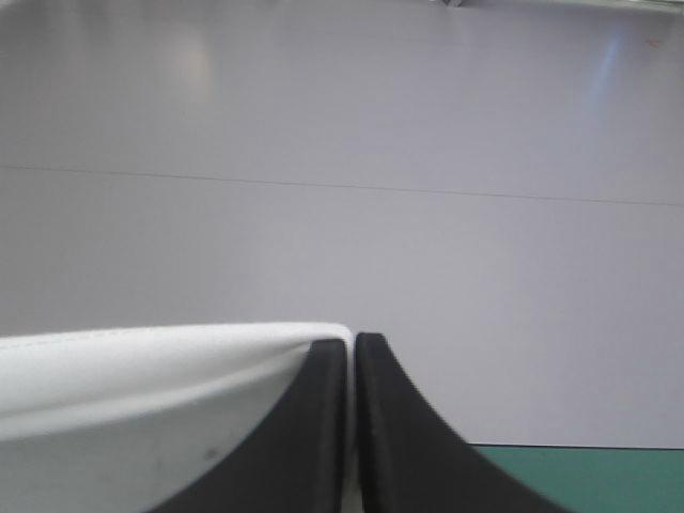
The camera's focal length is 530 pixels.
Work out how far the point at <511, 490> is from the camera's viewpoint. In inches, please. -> About 2.5 in.
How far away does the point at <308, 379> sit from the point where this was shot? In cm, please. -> About 9.5 cm.
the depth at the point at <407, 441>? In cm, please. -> About 7.6 cm.
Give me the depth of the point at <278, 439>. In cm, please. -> About 7.7 cm.
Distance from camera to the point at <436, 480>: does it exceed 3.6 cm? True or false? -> True.
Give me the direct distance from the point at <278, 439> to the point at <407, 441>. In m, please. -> About 0.019 m.
